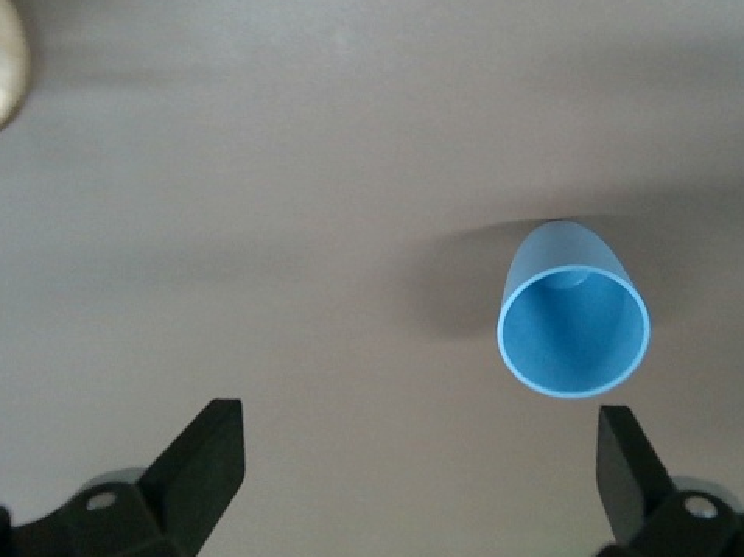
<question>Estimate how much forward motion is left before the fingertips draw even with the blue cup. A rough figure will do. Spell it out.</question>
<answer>Eight inches</answer>
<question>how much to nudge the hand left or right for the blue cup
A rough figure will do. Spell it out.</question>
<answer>Three inches to the right</answer>
